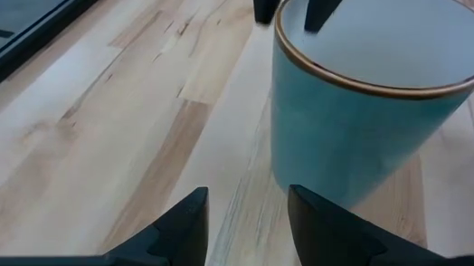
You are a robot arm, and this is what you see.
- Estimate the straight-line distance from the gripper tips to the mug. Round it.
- 5 centimeters
